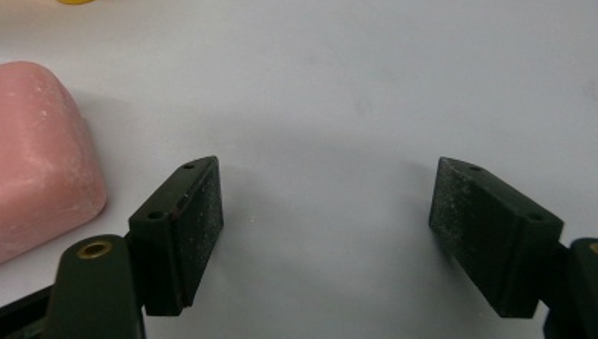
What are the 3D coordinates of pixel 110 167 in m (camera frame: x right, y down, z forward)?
(-0.066, -0.001, 0.115)

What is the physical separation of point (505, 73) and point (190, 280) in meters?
0.142

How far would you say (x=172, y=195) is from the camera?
0.069 meters

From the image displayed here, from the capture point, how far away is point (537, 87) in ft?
0.434

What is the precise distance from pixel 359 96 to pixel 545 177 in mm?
71

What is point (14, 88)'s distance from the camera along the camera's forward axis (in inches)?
3.72

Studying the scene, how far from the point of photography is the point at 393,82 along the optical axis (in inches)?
5.24

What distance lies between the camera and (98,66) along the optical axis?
0.137 m

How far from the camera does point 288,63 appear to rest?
0.452ft

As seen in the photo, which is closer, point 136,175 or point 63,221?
point 63,221

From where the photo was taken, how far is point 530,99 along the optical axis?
13.0 centimetres

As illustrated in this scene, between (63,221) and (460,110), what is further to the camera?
(460,110)

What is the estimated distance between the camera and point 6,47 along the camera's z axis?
0.141 metres

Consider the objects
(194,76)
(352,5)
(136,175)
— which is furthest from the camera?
(352,5)

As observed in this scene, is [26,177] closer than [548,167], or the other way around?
[26,177]

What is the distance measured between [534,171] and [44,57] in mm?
198

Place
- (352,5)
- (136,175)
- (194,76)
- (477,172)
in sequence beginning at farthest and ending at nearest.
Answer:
(352,5), (194,76), (136,175), (477,172)

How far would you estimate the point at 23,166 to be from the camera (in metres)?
0.084

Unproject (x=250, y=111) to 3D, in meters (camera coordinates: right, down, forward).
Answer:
(-0.018, -0.022, 0.126)

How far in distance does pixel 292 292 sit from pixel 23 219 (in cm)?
7.4

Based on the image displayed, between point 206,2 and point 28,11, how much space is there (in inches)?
3.23

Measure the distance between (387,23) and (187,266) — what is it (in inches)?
5.29

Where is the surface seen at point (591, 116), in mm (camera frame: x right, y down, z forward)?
(112, -20, 126)
